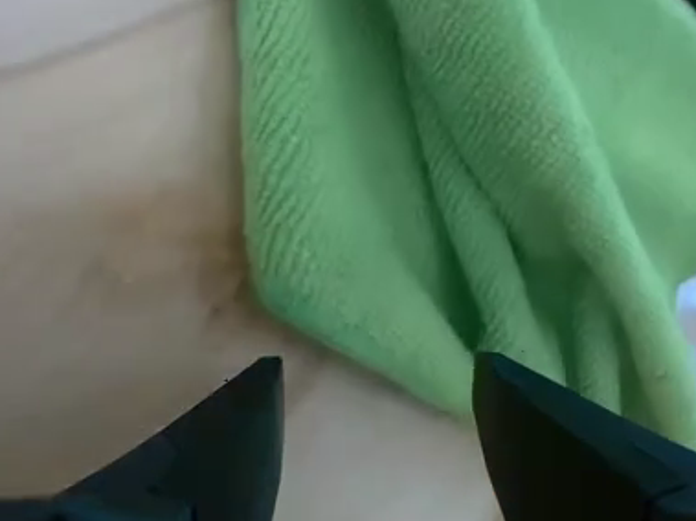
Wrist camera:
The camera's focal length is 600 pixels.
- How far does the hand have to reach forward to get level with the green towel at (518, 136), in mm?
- approx. 33 millimeters
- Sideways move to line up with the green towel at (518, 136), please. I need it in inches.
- 1.3 inches to the right
